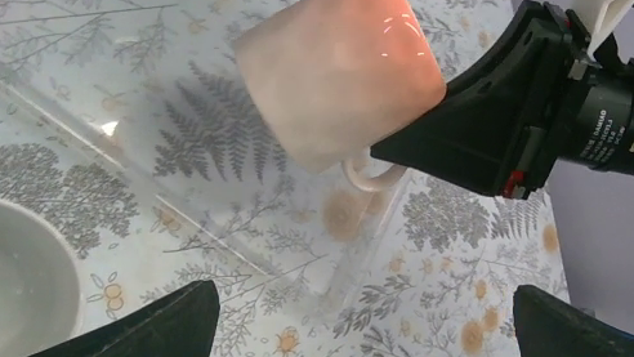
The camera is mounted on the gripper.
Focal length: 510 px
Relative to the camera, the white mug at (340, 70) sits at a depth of 24.3 centimetres.
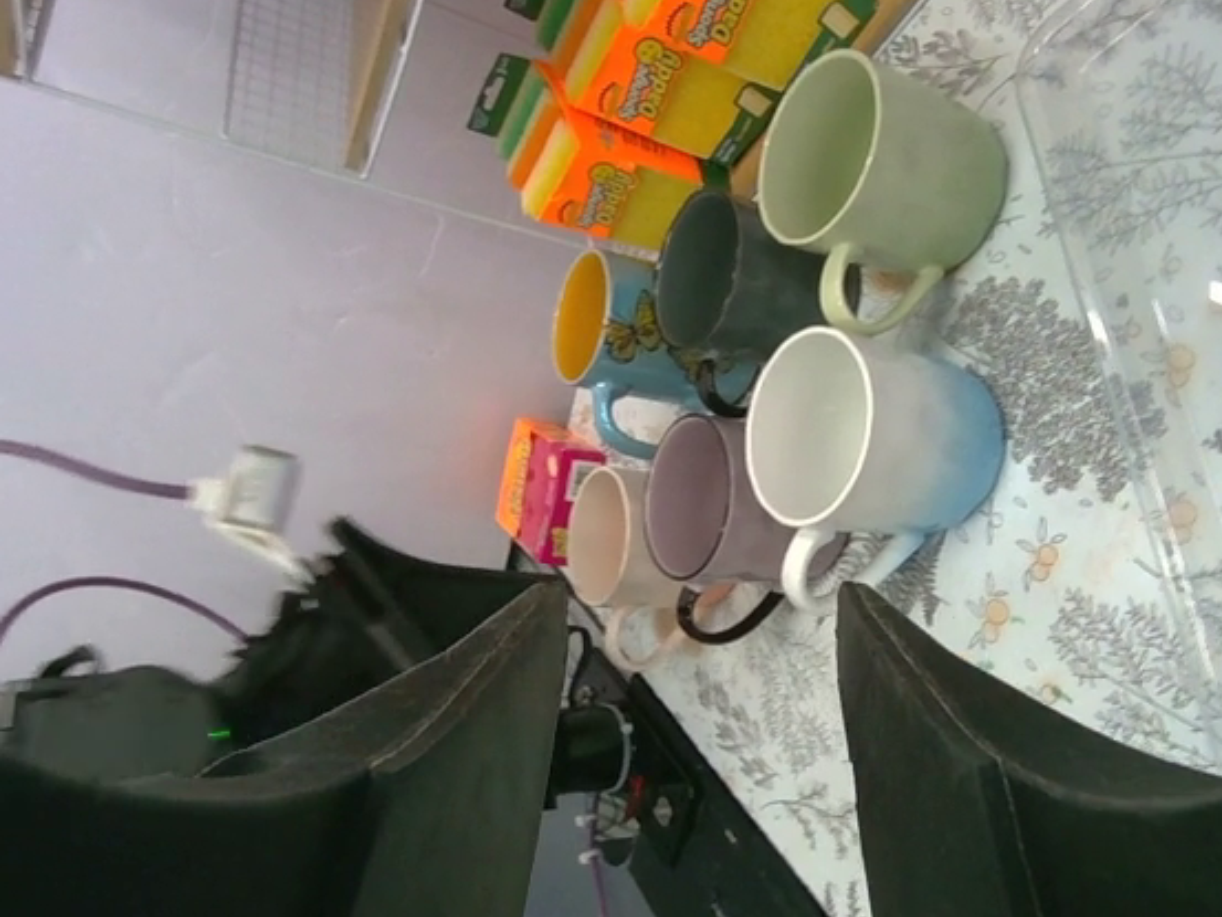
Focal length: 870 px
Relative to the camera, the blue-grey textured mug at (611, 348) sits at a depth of 51.0 centimetres.
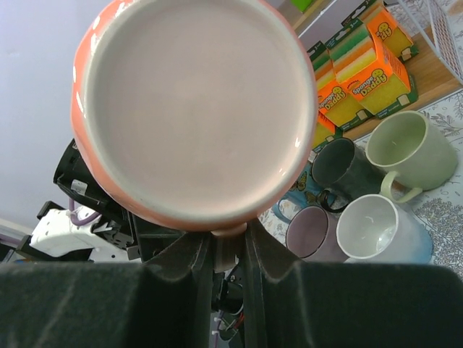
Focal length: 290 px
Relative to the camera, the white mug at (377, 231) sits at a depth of 41.2 centimetres.
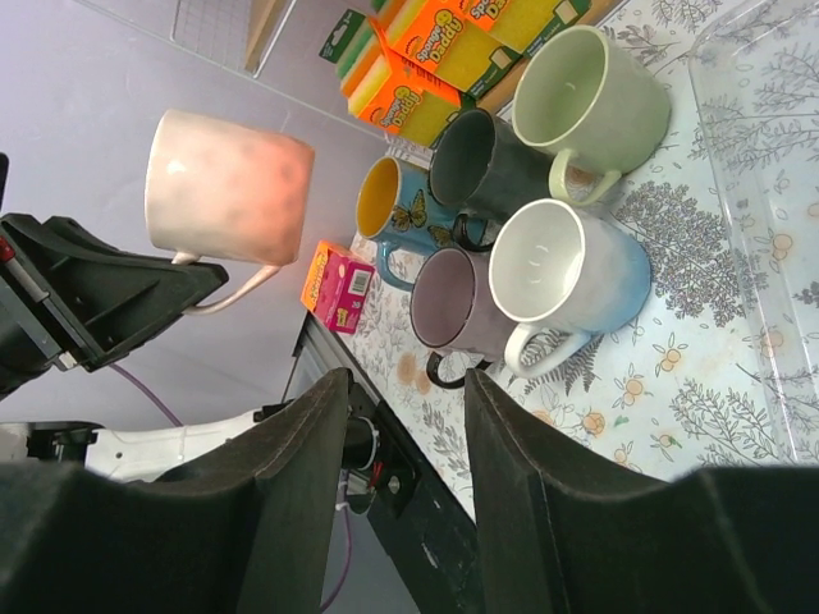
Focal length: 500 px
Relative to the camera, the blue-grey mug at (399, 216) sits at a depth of 47.8 centimetres.
